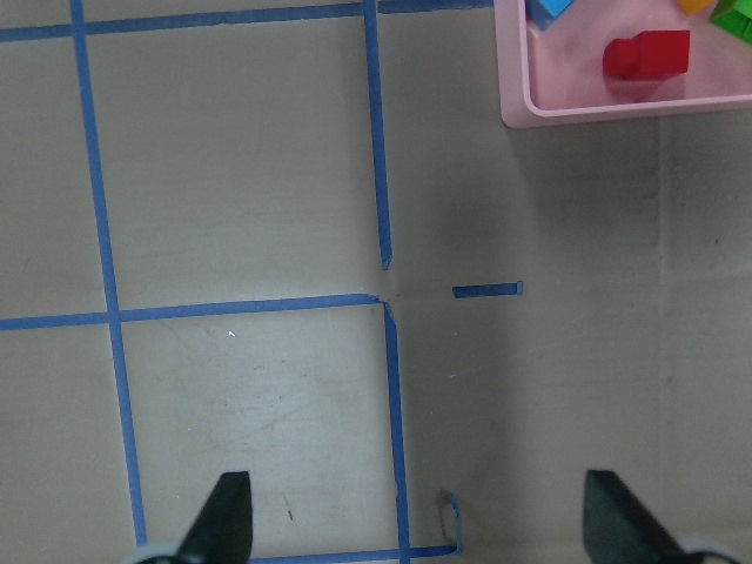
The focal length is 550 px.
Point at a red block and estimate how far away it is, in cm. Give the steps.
Position in the image: (653, 55)
Edge pixels: (646, 31), (646, 79)
Span in pixels = 79 − 31 = 48 px
True span ≈ 3.6 cm
Depth = focal length × true span / span in pixels = 550 × 3.6 / 48 = 41.2 cm
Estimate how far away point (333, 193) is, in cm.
47.1
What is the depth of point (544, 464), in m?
0.51
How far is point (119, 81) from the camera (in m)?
0.46
